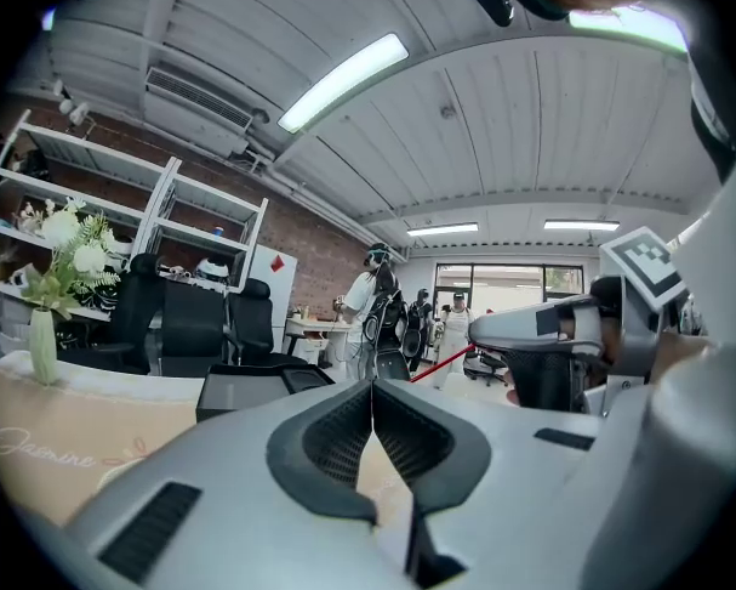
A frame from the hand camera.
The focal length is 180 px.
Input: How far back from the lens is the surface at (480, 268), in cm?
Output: About 389.1 cm.
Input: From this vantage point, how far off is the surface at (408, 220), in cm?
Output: About 328.1 cm.
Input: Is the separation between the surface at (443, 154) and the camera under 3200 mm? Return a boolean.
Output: True
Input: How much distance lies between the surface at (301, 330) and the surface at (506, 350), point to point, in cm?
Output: About 238.1 cm.
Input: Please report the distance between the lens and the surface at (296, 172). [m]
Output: About 2.307 m.
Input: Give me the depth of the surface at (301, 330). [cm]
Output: About 225.8 cm.
